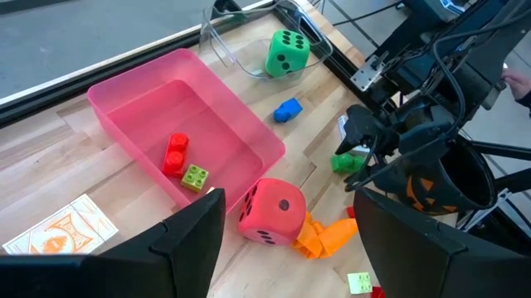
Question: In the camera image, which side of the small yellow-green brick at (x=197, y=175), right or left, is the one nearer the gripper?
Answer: Right.

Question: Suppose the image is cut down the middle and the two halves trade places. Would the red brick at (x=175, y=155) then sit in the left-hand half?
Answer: No.

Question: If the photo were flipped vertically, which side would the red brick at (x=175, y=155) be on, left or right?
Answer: Left.

